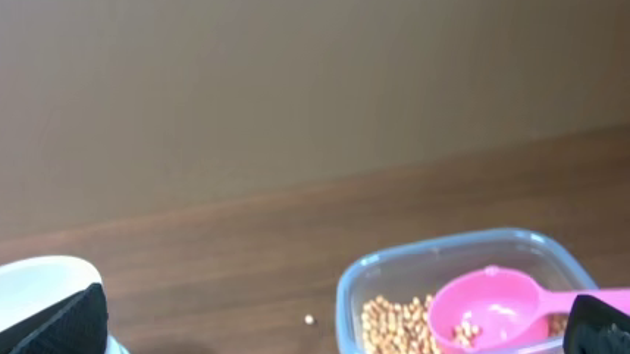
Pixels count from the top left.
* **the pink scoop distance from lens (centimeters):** 32.9
